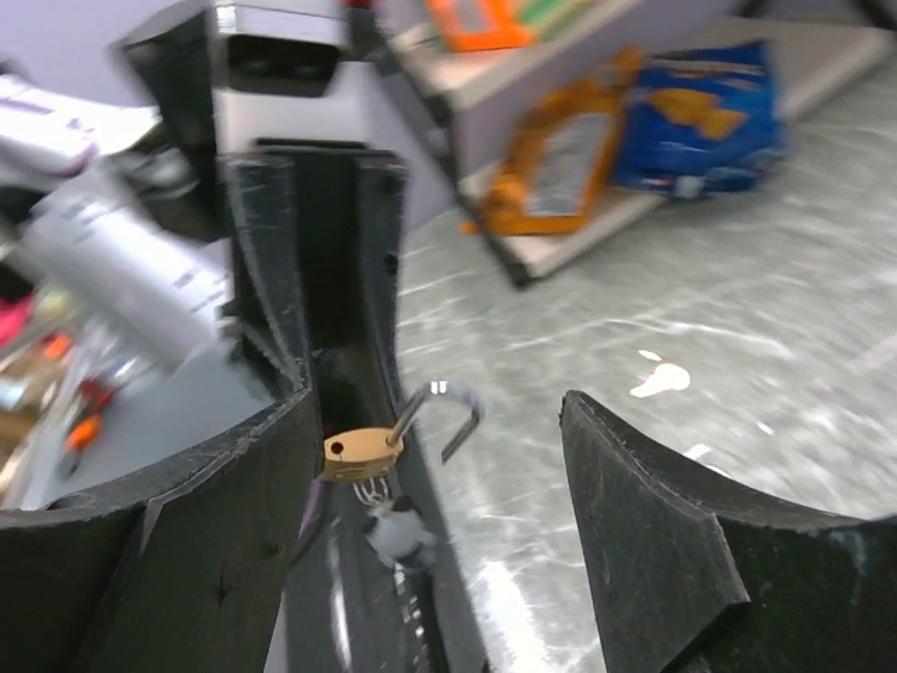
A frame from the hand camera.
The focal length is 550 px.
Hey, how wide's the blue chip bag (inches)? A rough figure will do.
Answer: 6 in.
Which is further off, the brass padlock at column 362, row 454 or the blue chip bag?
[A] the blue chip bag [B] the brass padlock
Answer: A
